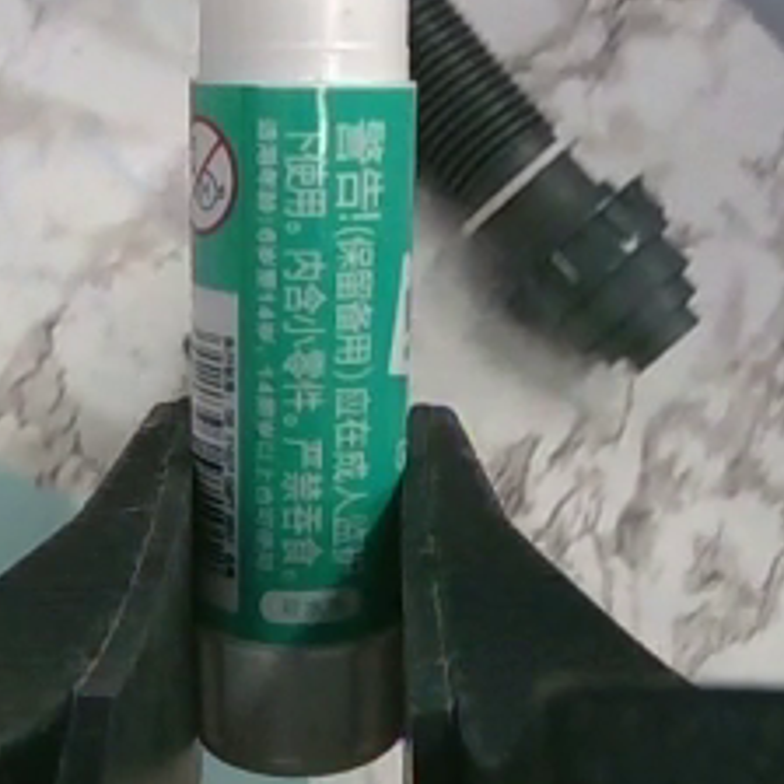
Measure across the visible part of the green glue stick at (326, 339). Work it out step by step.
Actual size: about 1.8 cm
Opposite edges: (194, 339), (407, 339)
Size in pixels = 407 - 194 = 213 px
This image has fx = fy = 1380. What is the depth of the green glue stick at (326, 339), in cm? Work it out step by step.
Depth = focal length * actual size / size in pixels = 1380 * 1.8 / 213 = 11.7 cm
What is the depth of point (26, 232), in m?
0.434
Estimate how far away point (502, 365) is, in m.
0.511
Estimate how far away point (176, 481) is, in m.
0.118
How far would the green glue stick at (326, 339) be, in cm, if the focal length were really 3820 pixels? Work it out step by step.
Depth = focal length * actual size / size in pixels = 3820 * 1.8 / 213 = 32.3 cm
